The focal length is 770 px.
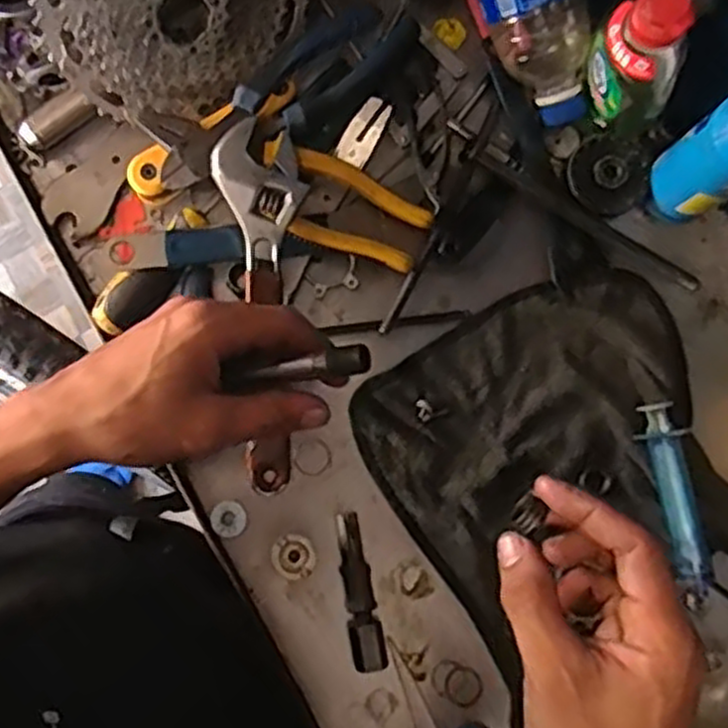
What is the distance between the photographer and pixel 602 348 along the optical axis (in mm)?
554

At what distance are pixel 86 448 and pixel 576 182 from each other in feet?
1.199

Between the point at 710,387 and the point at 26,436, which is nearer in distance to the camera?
the point at 26,436

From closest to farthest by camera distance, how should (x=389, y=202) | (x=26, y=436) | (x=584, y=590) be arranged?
(x=26, y=436), (x=584, y=590), (x=389, y=202)

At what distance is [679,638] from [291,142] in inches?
13.84

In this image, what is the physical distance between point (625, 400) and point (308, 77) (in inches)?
12.43

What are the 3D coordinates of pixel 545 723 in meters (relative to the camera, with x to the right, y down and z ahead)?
(0.075, 0.152, 0.354)

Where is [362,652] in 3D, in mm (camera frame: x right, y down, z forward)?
(-3, 177, 499)

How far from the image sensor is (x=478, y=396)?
54.6 cm

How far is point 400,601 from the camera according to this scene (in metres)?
0.526

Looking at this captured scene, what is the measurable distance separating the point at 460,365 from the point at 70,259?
28.8 centimetres

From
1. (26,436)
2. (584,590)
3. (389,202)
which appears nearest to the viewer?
(26,436)

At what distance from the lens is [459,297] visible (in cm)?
55.7

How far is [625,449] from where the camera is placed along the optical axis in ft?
1.788

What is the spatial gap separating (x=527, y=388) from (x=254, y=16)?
1.025 ft

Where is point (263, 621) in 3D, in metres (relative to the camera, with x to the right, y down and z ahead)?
(-0.067, 0.167, 0.518)

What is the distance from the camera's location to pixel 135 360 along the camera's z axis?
1.166 ft

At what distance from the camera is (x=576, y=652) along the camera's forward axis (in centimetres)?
35.6

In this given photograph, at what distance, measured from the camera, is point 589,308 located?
0.548 metres

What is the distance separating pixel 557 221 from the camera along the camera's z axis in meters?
0.553

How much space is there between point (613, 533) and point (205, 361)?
0.199m

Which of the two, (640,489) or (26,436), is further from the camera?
(640,489)

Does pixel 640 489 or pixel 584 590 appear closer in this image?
pixel 584 590
